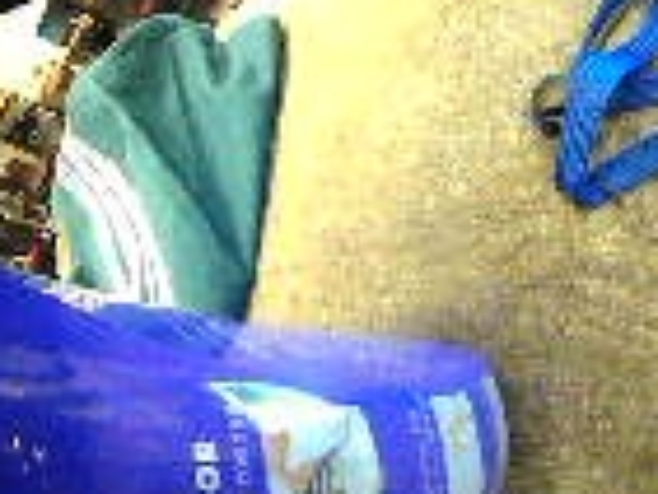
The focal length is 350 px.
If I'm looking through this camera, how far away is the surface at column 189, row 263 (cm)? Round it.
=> Looks like 18 centimetres.
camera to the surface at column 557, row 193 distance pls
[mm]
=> Its depth is about 95 millimetres.
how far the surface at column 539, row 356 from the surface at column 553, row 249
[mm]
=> 31 millimetres or so.
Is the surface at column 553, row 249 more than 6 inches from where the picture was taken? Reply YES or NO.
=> NO
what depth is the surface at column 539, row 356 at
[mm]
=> Somewhere near 94 millimetres.
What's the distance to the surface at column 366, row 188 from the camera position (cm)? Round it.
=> Roughly 15 centimetres.
